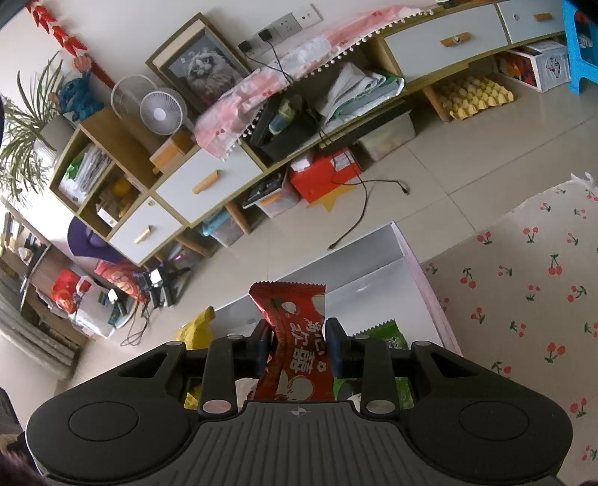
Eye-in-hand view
From the camera's viewpoint, the closer of the red packet at <295, 344> and the cherry cloth at <523, 284> is the red packet.
From the camera's viewpoint, the closer of point <203, 272> and point <274, 44> is point <274, 44>.
From the camera's viewpoint, the closer of point <410, 104> and point <130, 321> is point <410, 104>.
From the camera's viewpoint, the closer of point <263, 40> and point <377, 268> is point <377, 268>.
The distance from the camera to point <504, 89> is 679 mm.
Between point <504, 89> and the red packet at <295, 344>, the distance is 1154 mm.
